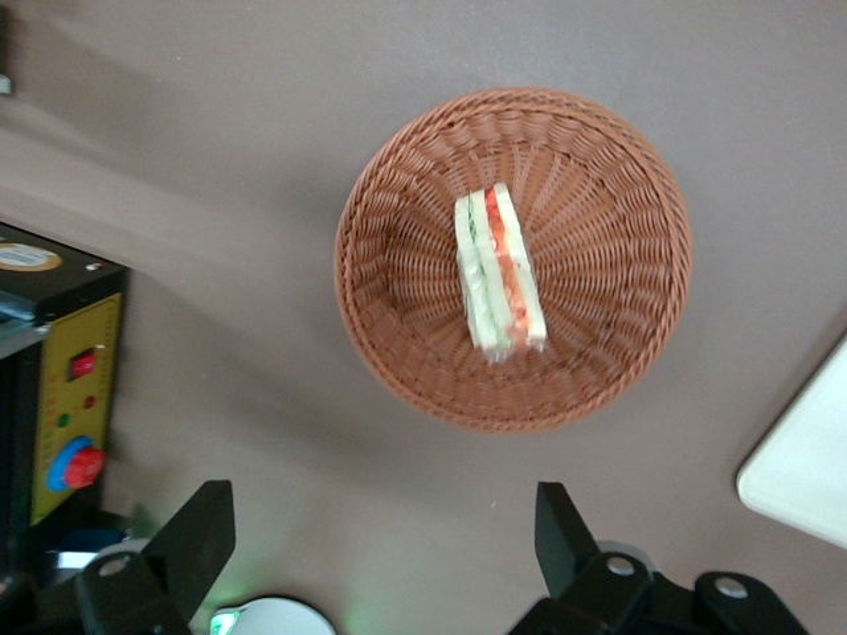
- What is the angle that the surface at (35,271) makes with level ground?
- 90 deg
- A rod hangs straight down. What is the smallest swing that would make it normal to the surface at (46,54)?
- 0 deg
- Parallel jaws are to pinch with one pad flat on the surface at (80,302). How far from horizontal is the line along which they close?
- 2 deg
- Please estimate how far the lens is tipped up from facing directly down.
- 20 deg
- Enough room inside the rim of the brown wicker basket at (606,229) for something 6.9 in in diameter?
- yes
